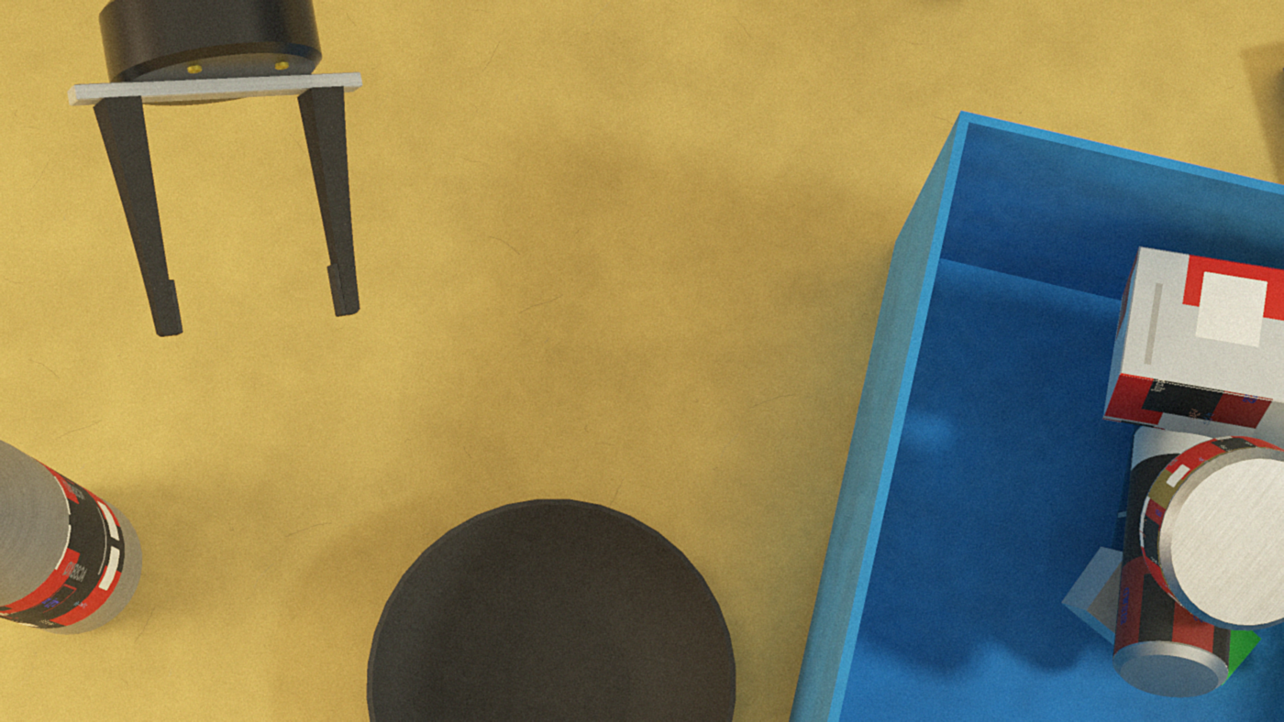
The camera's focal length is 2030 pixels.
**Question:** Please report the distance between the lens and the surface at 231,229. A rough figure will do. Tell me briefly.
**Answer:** Seen from the camera, the surface at 231,229 lies at a depth of 45 inches.

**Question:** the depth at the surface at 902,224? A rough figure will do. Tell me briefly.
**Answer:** The surface at 902,224 has a depth from the camera of 45 inches.

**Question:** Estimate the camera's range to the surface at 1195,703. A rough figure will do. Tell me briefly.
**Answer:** The surface at 1195,703 has a depth from the camera of 42 inches.

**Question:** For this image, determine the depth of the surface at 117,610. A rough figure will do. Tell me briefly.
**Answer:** From the viewpoint of this photo, the surface at 117,610 is 42 inches away.

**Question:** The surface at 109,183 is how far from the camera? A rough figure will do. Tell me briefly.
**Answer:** The camera sees the surface at 109,183 at a depth of 45 inches.

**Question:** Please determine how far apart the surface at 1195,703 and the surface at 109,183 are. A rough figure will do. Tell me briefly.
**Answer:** The Euclidean distance from the surface at 1195,703 to the surface at 109,183 measures 26 inches.

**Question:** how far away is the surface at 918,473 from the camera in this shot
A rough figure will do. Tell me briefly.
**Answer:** Along the camera's viewing axis, the surface at 918,473 is 43 inches out.

